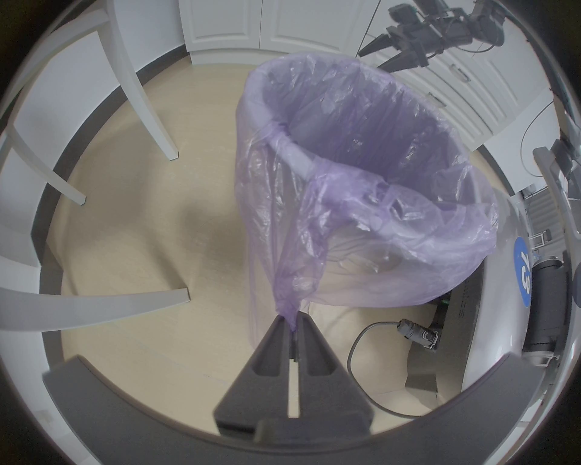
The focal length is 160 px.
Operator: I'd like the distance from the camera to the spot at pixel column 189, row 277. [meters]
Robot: It's roughly 0.258m from the lens.
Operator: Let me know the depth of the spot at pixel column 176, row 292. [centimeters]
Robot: The camera is 22.1cm from the spot at pixel column 176, row 292.
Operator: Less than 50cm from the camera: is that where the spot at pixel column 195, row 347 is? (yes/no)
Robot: yes
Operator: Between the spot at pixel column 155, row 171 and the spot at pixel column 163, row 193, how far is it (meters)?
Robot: ~0.084m
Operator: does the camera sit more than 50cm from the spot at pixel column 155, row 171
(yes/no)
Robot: no
